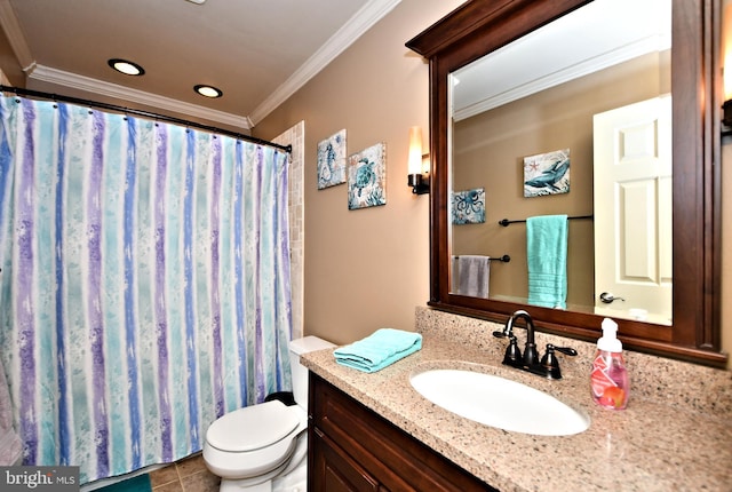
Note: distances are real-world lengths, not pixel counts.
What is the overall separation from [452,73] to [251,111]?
229 cm

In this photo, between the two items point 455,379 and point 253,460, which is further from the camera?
point 253,460

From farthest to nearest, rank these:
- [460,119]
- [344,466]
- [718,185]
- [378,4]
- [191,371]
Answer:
[191,371] → [378,4] → [460,119] → [344,466] → [718,185]

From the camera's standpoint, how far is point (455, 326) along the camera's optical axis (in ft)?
4.10

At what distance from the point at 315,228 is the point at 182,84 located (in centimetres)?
158

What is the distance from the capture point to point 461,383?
3.36 ft

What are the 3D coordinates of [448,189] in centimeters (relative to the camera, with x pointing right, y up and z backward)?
(34, 23, -133)

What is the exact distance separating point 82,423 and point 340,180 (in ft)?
6.21

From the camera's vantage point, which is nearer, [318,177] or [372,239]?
[372,239]

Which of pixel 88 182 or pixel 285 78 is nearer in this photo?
pixel 88 182

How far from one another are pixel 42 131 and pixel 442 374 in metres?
2.18

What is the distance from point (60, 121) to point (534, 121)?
2.21m

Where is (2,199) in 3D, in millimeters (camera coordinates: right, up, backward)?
(-1746, 223, -1562)

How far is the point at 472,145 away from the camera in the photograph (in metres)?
1.30

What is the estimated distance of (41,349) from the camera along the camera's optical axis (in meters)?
1.61

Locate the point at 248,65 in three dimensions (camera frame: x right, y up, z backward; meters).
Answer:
(-0.81, 1.25, -2.25)

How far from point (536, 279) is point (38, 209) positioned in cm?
229

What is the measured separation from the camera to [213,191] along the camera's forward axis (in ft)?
6.76

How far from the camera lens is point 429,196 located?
1388 millimetres

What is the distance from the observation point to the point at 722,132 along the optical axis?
2.42ft

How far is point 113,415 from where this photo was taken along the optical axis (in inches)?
69.4

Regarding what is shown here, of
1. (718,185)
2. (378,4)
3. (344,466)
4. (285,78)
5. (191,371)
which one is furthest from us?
(285,78)

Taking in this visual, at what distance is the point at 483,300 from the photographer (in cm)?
121
